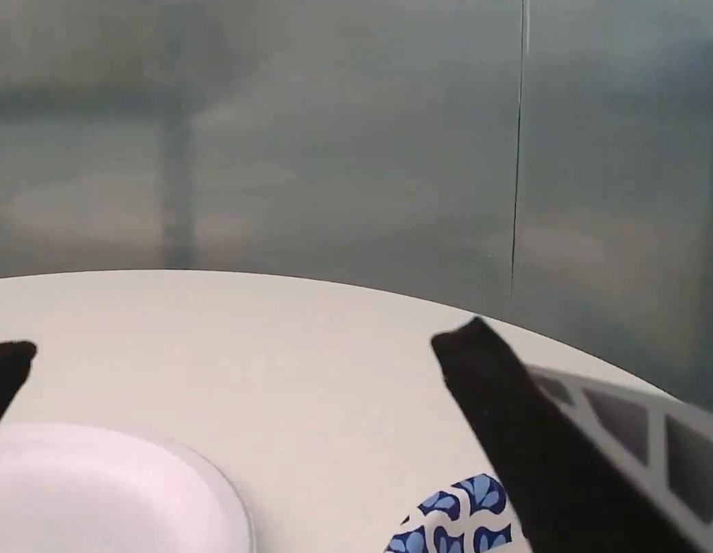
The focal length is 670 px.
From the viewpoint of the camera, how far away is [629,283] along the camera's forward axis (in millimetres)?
914

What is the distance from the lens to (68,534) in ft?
1.116

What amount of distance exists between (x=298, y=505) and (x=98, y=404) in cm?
17.9

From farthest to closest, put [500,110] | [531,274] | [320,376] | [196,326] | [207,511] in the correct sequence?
[531,274] → [500,110] → [196,326] → [320,376] → [207,511]

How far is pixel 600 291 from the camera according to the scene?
36.04 inches

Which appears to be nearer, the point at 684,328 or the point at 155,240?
the point at 155,240

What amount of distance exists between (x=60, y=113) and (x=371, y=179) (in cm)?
41.5

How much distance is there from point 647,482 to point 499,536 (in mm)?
284

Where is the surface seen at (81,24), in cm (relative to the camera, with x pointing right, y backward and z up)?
(-34.2, -76.8, 31.6)

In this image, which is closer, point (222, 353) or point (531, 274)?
point (222, 353)

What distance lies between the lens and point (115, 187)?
0.834 meters

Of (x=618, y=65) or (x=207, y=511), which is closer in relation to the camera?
(x=207, y=511)

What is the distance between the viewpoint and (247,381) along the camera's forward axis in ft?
1.725

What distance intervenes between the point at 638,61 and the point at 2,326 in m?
0.790

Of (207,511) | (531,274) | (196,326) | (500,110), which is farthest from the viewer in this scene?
(531,274)

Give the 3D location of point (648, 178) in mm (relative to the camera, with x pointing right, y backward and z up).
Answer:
(375, -873, 120)

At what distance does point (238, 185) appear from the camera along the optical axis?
0.844 m

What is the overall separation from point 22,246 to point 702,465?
91.3 cm

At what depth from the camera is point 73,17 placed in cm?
76.5

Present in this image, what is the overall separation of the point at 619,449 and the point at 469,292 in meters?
0.834

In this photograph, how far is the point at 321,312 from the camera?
0.679 m

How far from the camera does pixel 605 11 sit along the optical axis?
31.79 inches

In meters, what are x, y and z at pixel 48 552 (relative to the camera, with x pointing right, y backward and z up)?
(-0.152, -0.325, -0.144)
